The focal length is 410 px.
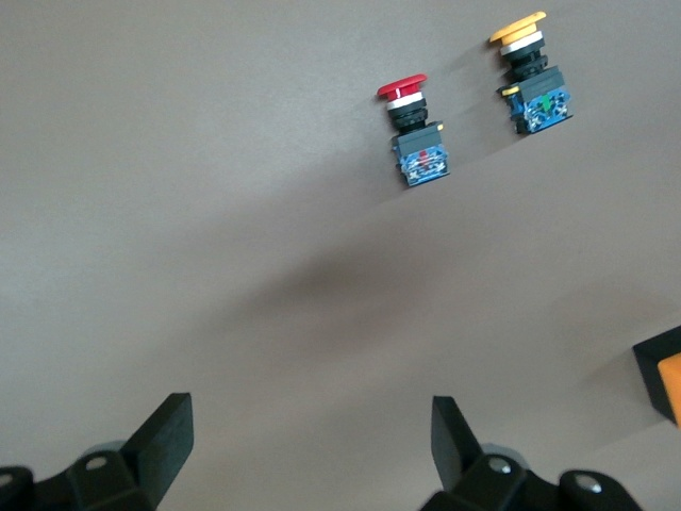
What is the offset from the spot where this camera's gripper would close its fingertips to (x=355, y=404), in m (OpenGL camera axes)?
(0.023, -0.081, -0.231)

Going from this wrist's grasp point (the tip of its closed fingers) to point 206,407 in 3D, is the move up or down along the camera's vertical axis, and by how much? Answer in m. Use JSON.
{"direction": "down", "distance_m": 0.084}

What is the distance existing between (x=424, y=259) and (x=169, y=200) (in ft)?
0.73

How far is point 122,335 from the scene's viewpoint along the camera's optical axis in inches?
14.68

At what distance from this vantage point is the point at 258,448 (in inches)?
15.94

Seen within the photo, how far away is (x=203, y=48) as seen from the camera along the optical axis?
1.037ft

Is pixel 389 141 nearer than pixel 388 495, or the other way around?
pixel 389 141

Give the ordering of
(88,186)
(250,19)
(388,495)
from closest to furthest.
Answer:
1. (250,19)
2. (88,186)
3. (388,495)

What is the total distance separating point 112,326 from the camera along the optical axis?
1.215ft

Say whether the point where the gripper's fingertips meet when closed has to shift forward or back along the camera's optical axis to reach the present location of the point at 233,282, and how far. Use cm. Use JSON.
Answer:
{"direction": "forward", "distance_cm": 19.9}

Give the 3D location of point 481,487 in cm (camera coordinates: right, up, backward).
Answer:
(3.3, -5.5, -9.7)

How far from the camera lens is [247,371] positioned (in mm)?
384

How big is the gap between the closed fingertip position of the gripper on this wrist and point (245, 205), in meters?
0.22

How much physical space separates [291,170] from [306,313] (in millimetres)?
126

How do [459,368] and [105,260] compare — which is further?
[459,368]

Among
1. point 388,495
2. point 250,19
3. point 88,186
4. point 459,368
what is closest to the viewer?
point 250,19

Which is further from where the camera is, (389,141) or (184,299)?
(184,299)

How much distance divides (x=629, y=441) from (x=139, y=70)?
565 millimetres

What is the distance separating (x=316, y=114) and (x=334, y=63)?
41 millimetres

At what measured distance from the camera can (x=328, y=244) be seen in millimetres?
356

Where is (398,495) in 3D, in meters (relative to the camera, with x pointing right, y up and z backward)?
(0.057, -0.246, -0.422)

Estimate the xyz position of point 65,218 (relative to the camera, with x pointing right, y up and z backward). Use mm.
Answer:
(-235, 33, -346)

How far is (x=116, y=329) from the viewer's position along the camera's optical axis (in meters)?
0.37

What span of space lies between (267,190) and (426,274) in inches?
6.11

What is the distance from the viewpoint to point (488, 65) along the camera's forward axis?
32.4 cm

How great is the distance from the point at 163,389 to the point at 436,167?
31.8 cm

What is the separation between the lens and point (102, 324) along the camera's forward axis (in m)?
0.37
